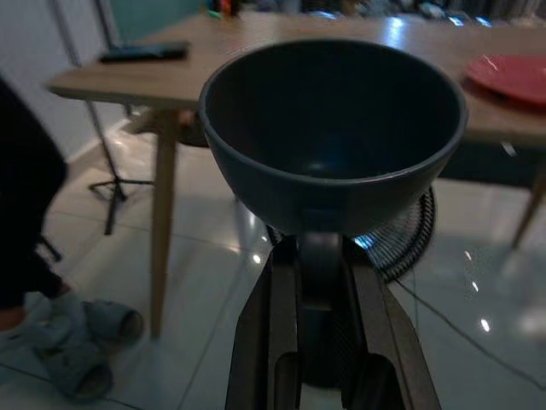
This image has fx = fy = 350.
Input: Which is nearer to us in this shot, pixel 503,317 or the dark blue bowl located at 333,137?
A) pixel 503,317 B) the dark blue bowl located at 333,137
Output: B)
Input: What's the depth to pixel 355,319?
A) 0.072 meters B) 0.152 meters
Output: A)
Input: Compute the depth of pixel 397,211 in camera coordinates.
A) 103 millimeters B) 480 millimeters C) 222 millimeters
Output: A)
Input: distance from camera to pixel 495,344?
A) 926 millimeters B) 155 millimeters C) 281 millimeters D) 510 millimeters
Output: A)
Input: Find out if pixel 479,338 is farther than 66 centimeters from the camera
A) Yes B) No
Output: A)
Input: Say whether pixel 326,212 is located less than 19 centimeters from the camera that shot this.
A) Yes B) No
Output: A)
